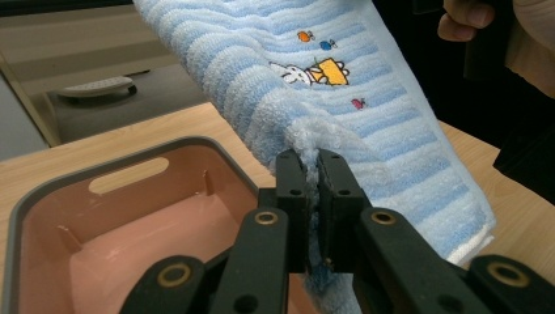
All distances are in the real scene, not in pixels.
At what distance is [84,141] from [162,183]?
234 millimetres

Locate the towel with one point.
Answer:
(340, 98)

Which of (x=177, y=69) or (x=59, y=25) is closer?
(x=59, y=25)

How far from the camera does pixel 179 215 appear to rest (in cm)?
35.2

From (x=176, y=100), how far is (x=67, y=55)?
0.643m

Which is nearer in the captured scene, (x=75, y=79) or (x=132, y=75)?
(x=75, y=79)

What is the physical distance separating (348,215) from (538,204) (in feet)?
1.470

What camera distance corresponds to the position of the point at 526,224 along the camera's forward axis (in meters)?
0.352

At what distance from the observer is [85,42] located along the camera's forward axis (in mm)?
1167

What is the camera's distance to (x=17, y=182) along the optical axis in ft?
1.304

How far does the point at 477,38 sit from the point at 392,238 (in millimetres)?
218

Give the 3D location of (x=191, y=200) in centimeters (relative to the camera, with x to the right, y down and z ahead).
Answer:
(-11.2, 5.7, 37.0)

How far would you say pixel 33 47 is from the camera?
108.4cm

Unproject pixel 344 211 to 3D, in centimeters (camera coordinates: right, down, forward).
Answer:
(1.8, 1.5, 7.7)

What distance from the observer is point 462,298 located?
47mm

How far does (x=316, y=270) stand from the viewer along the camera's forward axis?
93 millimetres

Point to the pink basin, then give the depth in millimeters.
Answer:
[131,215], 339 millimeters

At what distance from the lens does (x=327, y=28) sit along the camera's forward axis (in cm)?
19.8

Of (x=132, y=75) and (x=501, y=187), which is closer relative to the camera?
(x=501, y=187)
